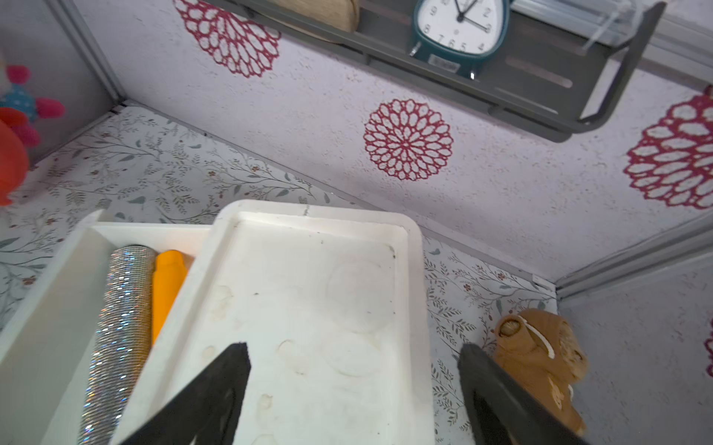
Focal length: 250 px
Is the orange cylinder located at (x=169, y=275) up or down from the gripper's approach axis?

down

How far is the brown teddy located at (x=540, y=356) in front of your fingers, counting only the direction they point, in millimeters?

193 millimeters

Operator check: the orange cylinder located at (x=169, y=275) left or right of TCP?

left

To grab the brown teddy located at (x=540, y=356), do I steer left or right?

right

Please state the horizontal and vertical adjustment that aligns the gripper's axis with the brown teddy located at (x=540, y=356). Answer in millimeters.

285 millimeters right, then 259 millimeters down

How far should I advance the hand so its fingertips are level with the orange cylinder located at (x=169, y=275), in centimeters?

15.1 centimeters

